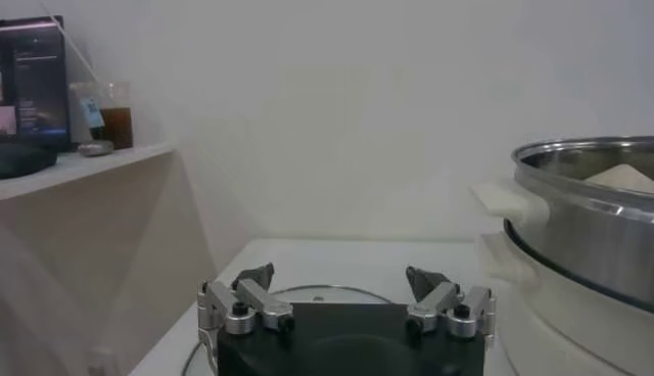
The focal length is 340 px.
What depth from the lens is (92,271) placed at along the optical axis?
2.753ft

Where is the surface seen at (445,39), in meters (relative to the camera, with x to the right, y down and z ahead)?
(0.193, -0.249, 0.555)

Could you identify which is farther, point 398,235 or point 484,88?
point 398,235

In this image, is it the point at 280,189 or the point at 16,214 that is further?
the point at 16,214

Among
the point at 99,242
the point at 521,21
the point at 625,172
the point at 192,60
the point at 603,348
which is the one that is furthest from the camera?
the point at 99,242

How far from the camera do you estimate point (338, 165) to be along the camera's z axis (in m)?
0.648

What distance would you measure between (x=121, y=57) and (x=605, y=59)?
867 millimetres

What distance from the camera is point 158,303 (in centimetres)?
82.8

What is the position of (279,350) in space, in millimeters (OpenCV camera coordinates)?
(-19, 63, 130)

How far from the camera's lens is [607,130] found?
549 mm

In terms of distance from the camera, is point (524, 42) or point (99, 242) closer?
point (524, 42)

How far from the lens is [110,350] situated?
0.907m

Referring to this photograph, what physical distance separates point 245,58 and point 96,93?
27.8 centimetres

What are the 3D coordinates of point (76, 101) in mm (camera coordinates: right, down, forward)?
(-470, -164, 619)

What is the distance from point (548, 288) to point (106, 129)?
28.00 inches

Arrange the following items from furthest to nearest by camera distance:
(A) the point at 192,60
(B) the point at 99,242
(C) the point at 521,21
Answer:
(B) the point at 99,242
(A) the point at 192,60
(C) the point at 521,21

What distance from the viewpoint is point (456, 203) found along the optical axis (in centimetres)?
62.5

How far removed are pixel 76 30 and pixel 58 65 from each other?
0.273 feet

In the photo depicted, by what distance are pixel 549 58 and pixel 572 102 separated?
8.3cm

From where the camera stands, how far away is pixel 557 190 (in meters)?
0.251

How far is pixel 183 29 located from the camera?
0.631 m

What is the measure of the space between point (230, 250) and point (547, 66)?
69.4cm

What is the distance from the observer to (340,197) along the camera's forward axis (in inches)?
26.13
